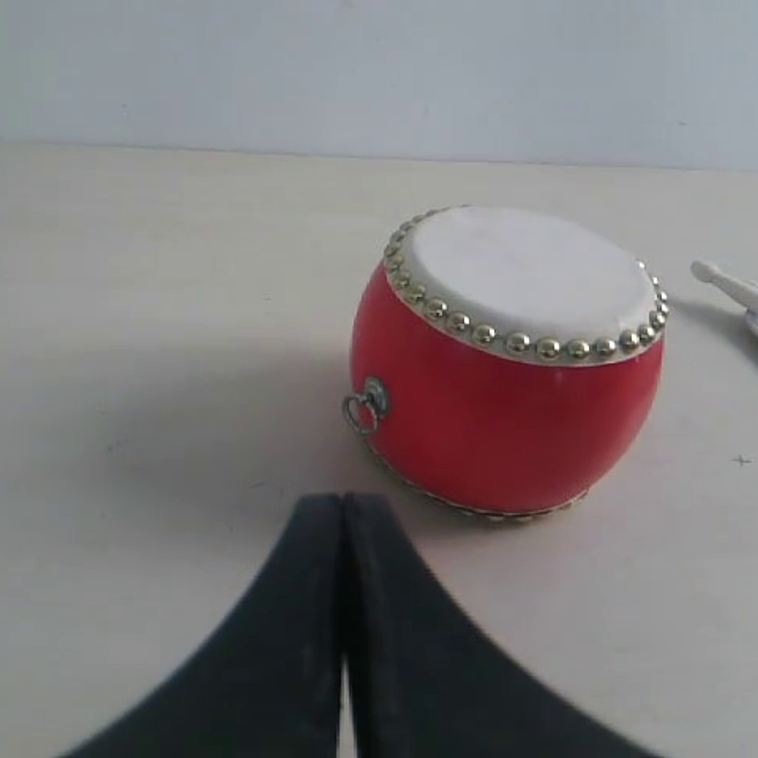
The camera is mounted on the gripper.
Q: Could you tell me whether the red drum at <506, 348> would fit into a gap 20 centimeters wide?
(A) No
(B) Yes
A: B
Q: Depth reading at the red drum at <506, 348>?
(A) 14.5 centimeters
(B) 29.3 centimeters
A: B
